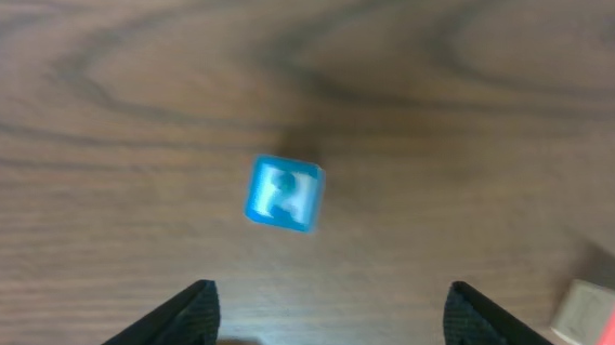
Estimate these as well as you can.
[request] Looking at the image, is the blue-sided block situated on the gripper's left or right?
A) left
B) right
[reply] A) left
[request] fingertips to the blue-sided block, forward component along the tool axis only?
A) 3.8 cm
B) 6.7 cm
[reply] B) 6.7 cm
